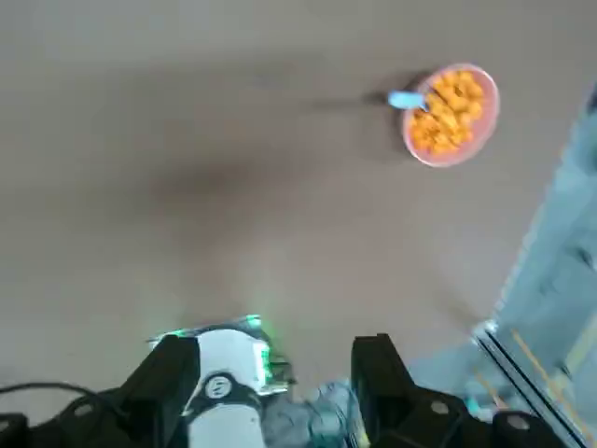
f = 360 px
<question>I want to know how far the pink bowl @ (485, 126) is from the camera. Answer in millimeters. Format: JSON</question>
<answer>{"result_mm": 501}</answer>
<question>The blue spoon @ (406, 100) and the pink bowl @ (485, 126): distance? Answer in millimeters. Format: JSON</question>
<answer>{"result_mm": 142}</answer>
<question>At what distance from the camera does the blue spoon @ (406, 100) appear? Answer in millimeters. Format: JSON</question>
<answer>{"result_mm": 442}</answer>
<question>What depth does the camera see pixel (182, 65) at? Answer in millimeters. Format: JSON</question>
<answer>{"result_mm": 411}</answer>
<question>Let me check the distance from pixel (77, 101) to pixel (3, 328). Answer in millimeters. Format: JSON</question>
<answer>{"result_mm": 380}</answer>
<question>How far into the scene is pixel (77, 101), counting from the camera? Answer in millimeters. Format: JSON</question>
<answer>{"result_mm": 402}</answer>
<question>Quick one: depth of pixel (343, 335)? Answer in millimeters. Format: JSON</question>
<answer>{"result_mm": 785}</answer>
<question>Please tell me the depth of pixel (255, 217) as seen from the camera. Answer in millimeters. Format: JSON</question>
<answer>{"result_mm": 552}</answer>
